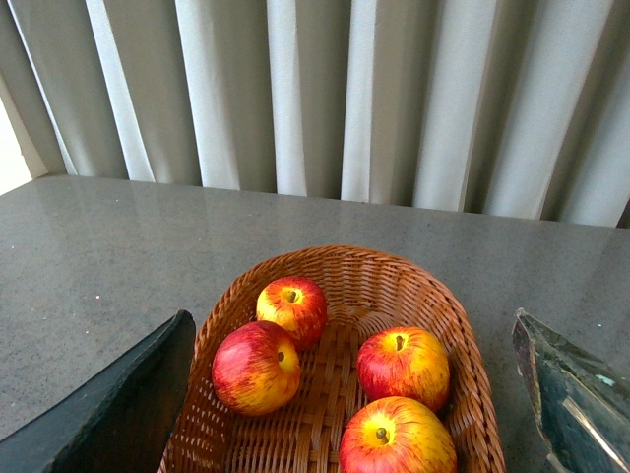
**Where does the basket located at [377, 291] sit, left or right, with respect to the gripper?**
Right.

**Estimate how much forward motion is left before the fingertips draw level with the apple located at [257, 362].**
132 mm.

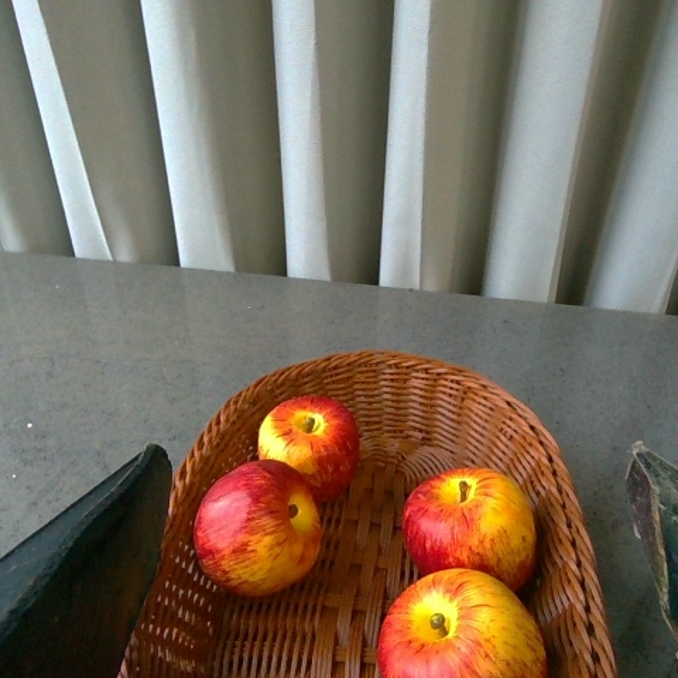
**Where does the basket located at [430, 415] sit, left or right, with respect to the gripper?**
Right.

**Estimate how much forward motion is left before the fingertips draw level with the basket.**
279 mm.

